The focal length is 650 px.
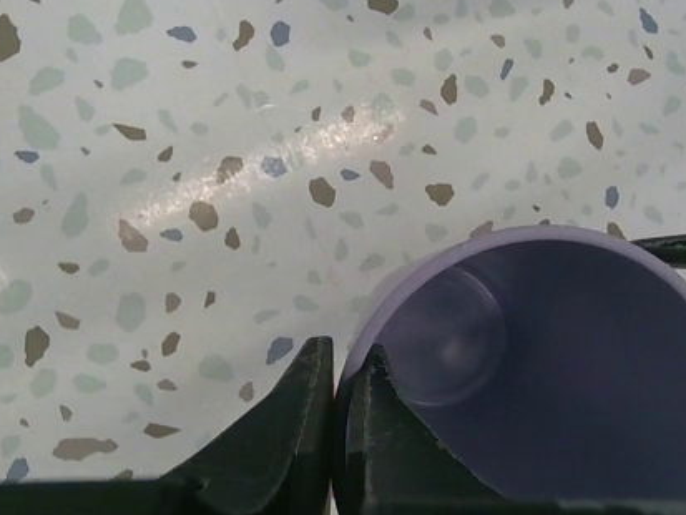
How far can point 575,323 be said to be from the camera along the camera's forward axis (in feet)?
0.579

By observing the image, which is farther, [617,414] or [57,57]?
[57,57]

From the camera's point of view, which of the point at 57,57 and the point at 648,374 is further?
the point at 57,57

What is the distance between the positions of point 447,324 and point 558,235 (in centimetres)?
9.0

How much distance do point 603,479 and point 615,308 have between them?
44 mm

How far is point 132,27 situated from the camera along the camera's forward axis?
368 mm

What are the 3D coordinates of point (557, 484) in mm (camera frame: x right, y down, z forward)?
(57, 60, 169)

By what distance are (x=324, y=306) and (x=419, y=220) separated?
0.267ft

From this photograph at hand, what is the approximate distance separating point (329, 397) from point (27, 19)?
0.337 metres

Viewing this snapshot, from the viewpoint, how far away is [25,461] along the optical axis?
345mm

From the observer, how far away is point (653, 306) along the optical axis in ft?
0.460

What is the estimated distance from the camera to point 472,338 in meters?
0.215

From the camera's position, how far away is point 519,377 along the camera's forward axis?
8.03 inches

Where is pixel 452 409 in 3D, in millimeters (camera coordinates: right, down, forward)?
(36, 50, 213)

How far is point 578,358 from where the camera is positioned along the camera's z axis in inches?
7.04

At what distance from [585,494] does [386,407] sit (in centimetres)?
6.7

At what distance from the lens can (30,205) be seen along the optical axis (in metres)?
0.351

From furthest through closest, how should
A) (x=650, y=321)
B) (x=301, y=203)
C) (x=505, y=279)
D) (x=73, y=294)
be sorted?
(x=301, y=203), (x=73, y=294), (x=505, y=279), (x=650, y=321)

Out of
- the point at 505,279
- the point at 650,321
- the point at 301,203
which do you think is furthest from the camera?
the point at 301,203

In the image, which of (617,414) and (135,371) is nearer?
(617,414)

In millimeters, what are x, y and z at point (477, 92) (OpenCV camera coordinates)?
(90, -110, 423)

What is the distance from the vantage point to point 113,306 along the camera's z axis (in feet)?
1.181

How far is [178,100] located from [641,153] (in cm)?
32.3
